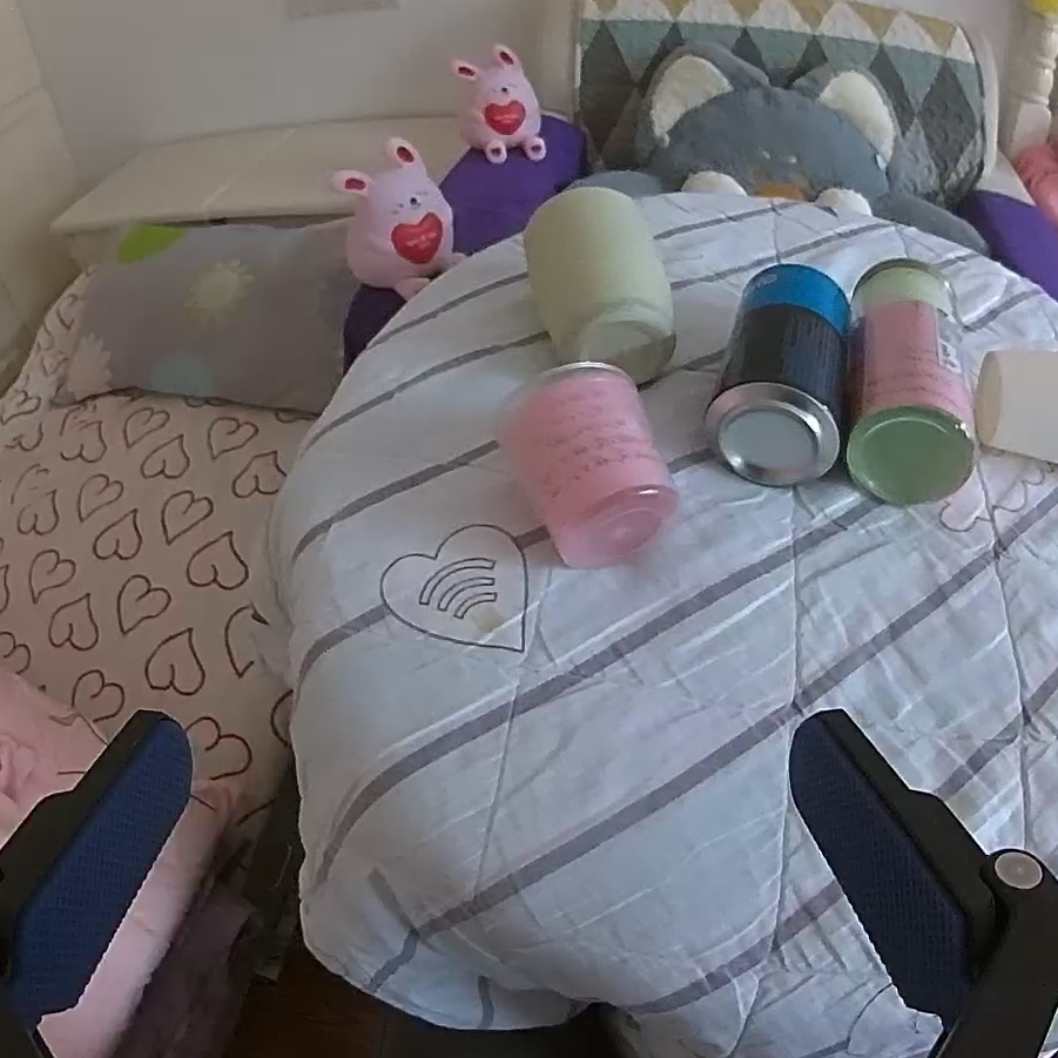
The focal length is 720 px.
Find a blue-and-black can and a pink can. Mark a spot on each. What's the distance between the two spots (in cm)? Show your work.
Blue-and-black can: at (779, 406), depth ≈ 29.5 cm
Pink can: at (575, 432), depth ≈ 29.2 cm
Offset in the image plane ≈ 9.2 cm
Depth offset = 29.5 - 29.2 = 0.3 cm
Total distance = sqrt(offset in the image plane^2 + depth offset^2) = sqrt(9.2^2 + 0.3^2) = 9.2 cm
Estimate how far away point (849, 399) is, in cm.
31.2
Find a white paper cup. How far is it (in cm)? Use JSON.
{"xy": [1052, 406], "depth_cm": 28.7}
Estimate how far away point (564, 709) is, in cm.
26.9
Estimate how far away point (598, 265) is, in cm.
36.1
